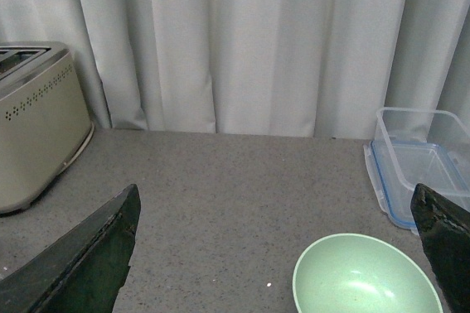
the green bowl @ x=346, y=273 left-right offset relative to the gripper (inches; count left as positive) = -4.3
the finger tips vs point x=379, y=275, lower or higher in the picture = higher
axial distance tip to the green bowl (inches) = 6.2
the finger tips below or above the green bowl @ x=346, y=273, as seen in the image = above
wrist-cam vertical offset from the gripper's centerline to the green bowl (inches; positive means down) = 10.5
